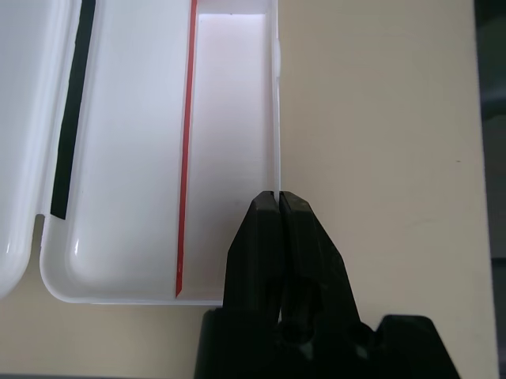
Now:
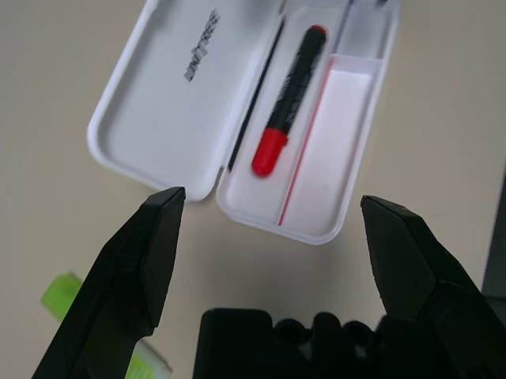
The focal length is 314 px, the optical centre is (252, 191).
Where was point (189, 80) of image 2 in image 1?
out of view
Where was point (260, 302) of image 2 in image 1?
out of view
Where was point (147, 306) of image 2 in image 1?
on the gripper
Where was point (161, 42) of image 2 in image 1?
out of view
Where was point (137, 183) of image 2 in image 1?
out of view
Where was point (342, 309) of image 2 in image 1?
out of view
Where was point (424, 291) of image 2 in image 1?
on the gripper
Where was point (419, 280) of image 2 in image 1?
on the gripper
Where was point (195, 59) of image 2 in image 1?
out of view
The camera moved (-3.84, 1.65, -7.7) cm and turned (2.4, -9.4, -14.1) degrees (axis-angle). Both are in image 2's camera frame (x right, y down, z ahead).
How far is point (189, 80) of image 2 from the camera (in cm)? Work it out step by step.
In image 1: out of view, so can't triangulate
Estimated depth ~ 19.5 cm
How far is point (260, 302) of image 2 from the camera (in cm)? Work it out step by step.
In image 1: out of view, so can't triangulate
Estimated depth ~ 19.3 cm
